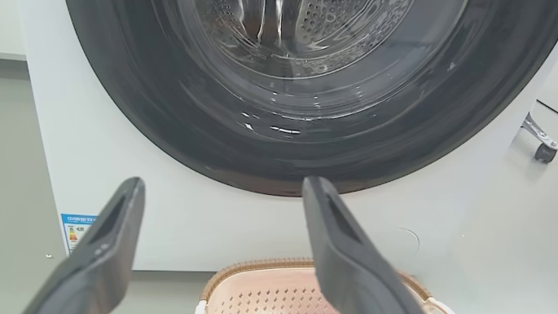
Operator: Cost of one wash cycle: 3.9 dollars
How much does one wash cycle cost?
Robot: One wash cycle costs 3.9 dollars.
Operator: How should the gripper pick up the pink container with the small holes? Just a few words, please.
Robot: Grip its rim gently
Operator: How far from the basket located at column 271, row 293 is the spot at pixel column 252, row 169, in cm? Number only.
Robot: 17.4
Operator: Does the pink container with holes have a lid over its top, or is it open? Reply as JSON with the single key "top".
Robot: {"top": "open"}
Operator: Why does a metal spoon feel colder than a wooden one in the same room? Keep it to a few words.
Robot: Metal conducts heat away faster
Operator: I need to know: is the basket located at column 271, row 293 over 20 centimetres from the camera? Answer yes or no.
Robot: yes
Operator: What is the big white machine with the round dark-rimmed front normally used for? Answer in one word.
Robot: Laundry
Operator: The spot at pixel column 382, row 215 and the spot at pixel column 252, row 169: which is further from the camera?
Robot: spot at pixel column 382, row 215
